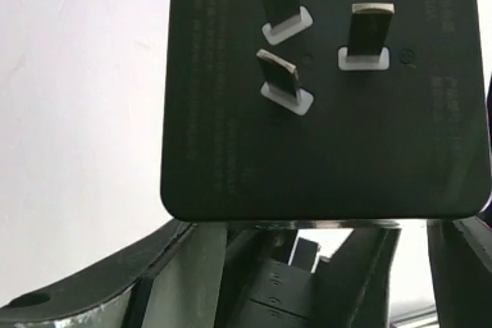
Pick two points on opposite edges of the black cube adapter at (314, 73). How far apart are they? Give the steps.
True size ≈ 6.7 cm
Edge pixels: (166, 76), (481, 71)
Size in the image = √((481 − 166)² + (76 − 71)²) = 315 px
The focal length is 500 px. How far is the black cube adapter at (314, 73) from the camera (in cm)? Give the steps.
Distance from the camera = focal length × true size / size in the image = 500 × 6.7 / 315 = 10.6 cm
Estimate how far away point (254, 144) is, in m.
0.10
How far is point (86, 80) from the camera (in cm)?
58.8
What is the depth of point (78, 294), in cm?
7.6
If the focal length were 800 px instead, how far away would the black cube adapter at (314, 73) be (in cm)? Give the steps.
Distance from the camera = focal length × true size / size in the image = 800 × 6.7 / 315 = 17.0 cm
